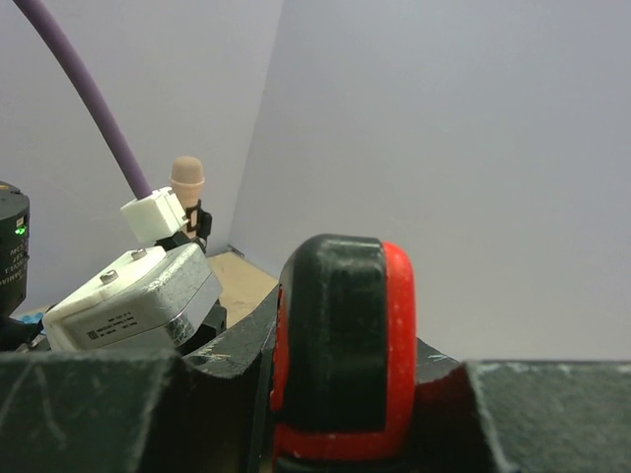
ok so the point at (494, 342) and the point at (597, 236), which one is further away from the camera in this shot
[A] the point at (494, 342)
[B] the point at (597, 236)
[A]
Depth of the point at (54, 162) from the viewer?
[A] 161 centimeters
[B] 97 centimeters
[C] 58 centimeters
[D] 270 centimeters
[C]
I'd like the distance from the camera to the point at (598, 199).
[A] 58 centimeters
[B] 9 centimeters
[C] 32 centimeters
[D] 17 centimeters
[A]
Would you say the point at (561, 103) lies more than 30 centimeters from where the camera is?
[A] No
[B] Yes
[B]
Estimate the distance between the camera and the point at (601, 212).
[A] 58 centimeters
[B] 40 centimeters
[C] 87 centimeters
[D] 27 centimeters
[A]
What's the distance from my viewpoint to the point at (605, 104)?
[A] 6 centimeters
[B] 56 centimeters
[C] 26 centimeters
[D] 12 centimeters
[B]
